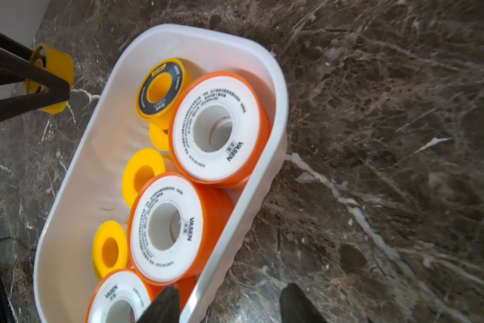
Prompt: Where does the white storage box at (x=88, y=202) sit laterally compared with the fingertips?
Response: Left: 14.3cm.

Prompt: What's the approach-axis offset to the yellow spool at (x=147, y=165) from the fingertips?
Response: About 11.9cm.

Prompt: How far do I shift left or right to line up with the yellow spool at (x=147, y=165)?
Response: Left: 8.2cm.

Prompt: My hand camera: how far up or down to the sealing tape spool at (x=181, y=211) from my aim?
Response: Up: 0.7cm.

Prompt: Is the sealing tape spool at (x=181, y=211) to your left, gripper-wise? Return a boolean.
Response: True

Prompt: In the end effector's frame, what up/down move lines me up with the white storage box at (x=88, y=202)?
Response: Down: 2.2cm.

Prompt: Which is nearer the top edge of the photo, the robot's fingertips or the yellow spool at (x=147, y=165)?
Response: The yellow spool at (x=147, y=165).

